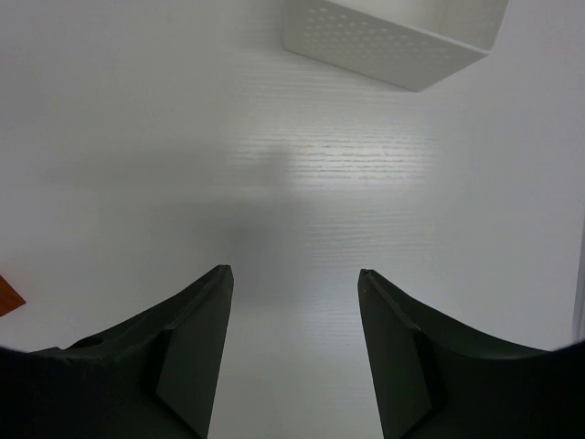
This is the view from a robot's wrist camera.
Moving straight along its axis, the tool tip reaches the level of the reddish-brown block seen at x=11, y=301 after 6 centimeters.
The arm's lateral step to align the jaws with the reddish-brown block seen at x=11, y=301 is 23 centimeters to the left.
